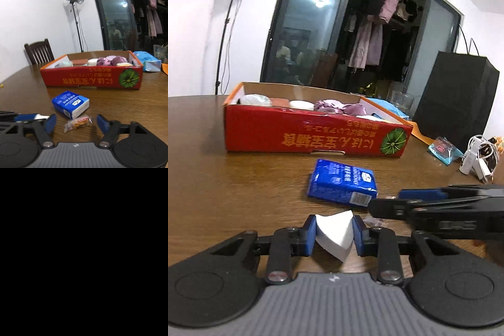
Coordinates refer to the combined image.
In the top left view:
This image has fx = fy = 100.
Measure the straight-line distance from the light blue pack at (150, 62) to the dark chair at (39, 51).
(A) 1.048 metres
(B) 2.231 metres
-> A
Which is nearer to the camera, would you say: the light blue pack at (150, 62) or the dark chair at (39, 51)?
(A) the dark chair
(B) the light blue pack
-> B
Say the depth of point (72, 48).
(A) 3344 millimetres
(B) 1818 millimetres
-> B
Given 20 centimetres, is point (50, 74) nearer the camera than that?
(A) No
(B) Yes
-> A
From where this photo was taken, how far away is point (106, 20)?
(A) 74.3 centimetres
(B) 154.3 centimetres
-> B
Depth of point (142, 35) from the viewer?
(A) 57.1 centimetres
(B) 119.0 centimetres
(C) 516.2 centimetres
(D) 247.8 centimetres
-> D
